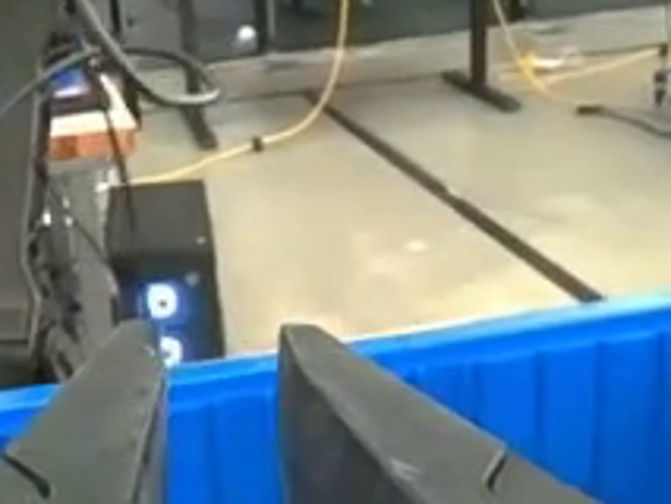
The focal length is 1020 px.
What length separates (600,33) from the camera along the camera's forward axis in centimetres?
526.5

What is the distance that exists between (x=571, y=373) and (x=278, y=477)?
0.491 feet

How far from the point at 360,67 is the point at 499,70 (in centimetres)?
64.5

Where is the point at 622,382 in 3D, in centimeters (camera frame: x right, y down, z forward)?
(13.5, 6.2, 53.5)

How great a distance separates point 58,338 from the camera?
2.134 ft

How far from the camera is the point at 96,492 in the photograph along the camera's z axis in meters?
0.068

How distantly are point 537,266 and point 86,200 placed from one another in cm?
166.3

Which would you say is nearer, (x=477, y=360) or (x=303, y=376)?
(x=303, y=376)

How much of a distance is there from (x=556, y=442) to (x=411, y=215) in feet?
9.847

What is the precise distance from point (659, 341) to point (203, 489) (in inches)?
9.11

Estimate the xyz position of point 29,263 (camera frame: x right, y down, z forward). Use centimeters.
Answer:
(-19.0, 0.7, 62.1)

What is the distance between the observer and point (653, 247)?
3.210 meters

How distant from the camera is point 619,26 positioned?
531.1cm

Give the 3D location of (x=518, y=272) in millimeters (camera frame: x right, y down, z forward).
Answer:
(501, 53, 3082)

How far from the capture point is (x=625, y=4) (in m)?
5.298

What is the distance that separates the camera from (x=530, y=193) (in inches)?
144.04

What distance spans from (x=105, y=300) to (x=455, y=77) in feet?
11.586

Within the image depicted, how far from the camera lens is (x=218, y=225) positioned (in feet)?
11.455

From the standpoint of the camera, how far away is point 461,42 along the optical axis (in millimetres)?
5197
